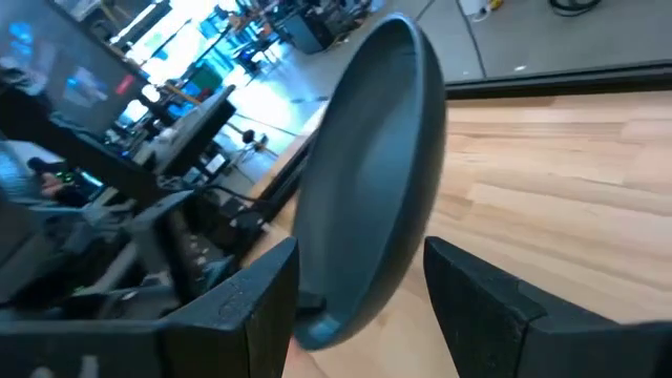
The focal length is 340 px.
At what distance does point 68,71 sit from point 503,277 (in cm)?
109.4

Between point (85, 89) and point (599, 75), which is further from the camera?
point (85, 89)

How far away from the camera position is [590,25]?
1742 mm

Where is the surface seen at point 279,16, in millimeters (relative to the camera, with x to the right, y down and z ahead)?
(-721, -2331, 4498)

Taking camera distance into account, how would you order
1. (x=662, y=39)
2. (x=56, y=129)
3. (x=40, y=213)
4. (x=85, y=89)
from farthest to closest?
1. (x=662, y=39)
2. (x=85, y=89)
3. (x=56, y=129)
4. (x=40, y=213)

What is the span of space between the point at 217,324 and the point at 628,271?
285 millimetres

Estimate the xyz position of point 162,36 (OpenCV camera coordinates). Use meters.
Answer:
(-2.113, -1.911, 4.146)

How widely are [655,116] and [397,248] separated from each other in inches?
12.60

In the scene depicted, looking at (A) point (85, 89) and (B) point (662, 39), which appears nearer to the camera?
(A) point (85, 89)

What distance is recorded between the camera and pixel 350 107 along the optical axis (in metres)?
0.239

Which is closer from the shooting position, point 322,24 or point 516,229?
point 516,229

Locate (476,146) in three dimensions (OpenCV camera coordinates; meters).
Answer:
(0.171, -0.054, 0.407)

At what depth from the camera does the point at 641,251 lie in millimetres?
234

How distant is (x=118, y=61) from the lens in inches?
31.55

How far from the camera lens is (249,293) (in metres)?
0.067

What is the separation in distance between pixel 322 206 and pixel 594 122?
11.02 inches

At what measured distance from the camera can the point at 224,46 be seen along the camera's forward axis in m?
4.453

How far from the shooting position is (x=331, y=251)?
0.234m

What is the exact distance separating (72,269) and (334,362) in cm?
23.8

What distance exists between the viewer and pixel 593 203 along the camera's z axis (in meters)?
0.276

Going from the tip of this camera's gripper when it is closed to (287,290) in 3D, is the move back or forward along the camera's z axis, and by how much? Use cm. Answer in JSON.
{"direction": "back", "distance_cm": 2.4}

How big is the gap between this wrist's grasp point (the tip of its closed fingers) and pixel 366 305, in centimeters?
3.3

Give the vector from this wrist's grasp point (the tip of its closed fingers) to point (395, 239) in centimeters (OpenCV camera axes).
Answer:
(1.1, -0.2, 0.9)

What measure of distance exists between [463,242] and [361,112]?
0.180m

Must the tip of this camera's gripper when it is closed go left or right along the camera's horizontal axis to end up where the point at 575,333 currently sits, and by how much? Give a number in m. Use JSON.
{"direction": "right", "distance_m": 0.025}

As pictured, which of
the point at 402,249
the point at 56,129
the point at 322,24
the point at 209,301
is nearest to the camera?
the point at 209,301

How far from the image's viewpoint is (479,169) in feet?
1.246
